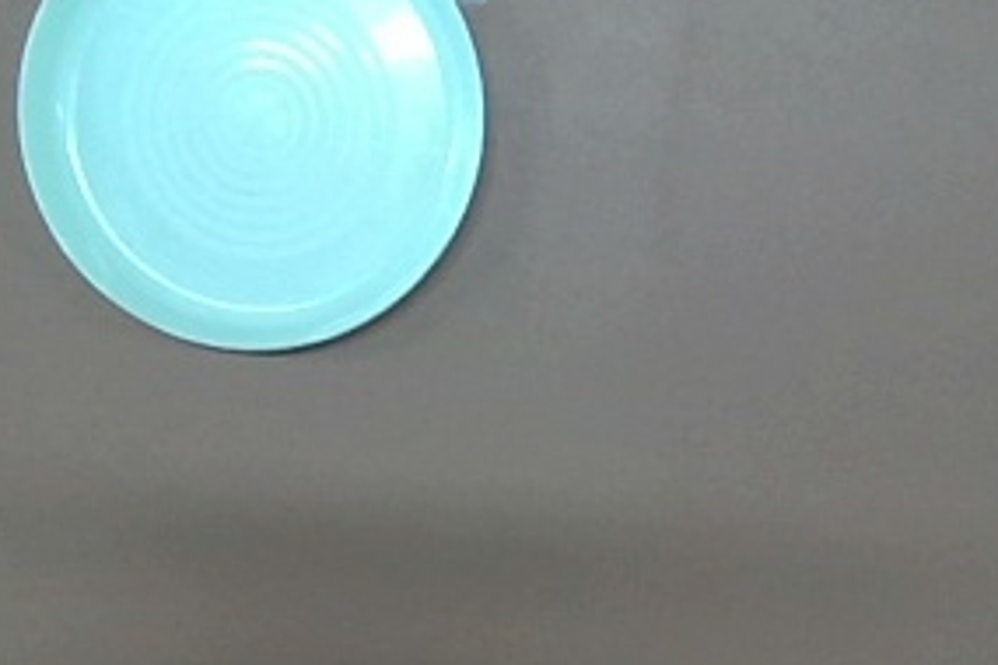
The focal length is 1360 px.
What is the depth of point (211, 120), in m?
0.551
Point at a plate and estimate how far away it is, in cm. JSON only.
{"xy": [253, 82], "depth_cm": 54.8}
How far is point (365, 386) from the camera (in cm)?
56.3
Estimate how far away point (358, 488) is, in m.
0.569
